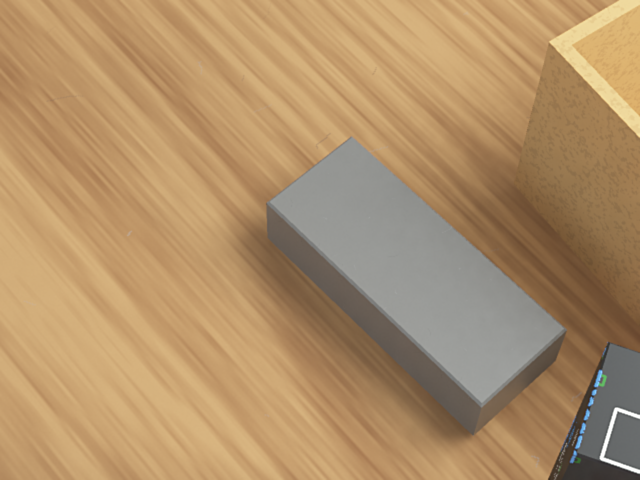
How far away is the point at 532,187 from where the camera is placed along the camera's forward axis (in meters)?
0.729

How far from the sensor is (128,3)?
0.798m

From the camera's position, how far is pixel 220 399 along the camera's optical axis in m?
0.686

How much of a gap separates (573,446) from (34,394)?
28.9 cm

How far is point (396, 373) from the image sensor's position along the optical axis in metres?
0.693

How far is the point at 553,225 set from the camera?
73.1 centimetres

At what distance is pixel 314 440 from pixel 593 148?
185mm

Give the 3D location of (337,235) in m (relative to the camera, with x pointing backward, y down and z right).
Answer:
(-0.687, -0.002, 0.008)

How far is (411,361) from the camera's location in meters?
0.679

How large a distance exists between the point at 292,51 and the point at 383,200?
128 mm

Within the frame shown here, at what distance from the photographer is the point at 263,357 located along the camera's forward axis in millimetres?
696

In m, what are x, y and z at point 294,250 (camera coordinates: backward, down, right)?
(-0.708, 0.005, -0.012)

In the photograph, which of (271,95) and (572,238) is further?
(271,95)

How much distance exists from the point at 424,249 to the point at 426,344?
0.161ft

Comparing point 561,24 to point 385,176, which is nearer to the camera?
point 385,176

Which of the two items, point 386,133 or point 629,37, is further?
point 386,133

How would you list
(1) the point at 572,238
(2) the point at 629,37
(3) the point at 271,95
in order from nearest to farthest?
(2) the point at 629,37, (1) the point at 572,238, (3) the point at 271,95

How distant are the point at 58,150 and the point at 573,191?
0.262m

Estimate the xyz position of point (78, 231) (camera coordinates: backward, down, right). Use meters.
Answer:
(-0.728, -0.004, -0.120)

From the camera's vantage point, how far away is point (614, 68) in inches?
27.17

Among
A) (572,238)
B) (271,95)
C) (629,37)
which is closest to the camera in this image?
(629,37)

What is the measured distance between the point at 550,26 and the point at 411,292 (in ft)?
0.666

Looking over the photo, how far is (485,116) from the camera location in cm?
76.5
